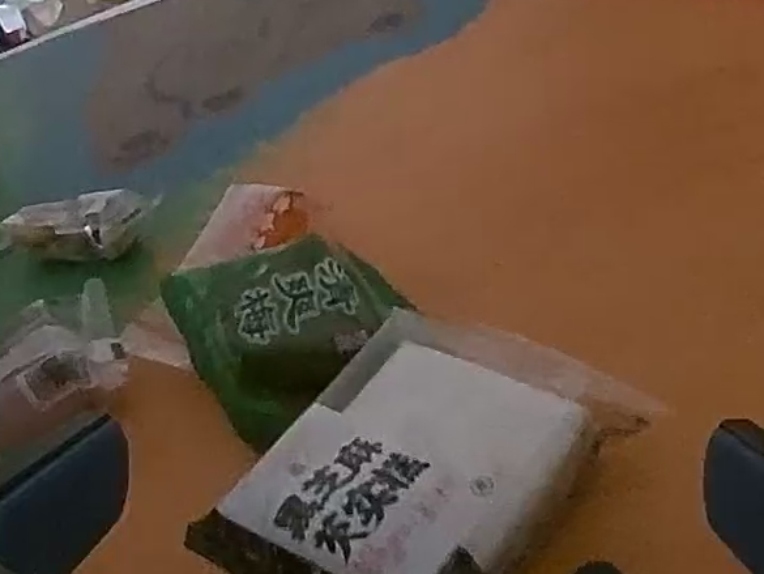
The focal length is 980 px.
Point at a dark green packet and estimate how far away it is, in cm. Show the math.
Pixel: (269, 323)
Edge pixels: (201, 378), (333, 245)
Span in pixels = √((333 − 201)² + (378 − 245)²) = 187 px
Real span ≈ 4.4 cm
Depth = focal length × real span / span in pixels = 980 × 4.4 / 187 = 23.1 cm
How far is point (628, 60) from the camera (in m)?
0.310
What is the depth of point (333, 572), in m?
0.159
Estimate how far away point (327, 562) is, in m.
0.160
